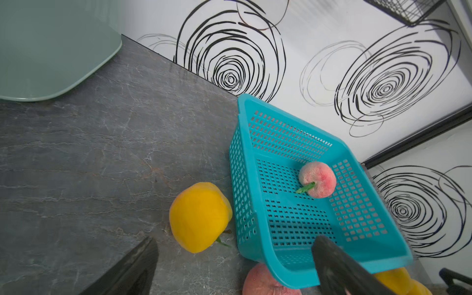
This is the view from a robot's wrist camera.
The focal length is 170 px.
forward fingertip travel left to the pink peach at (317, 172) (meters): 0.25
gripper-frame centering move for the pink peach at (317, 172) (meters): 0.19 to the right and 0.13 down
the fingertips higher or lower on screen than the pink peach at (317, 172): lower
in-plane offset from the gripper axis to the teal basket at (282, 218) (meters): 0.09 to the right and 0.17 down
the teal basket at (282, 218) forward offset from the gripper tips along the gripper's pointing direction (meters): 0.17
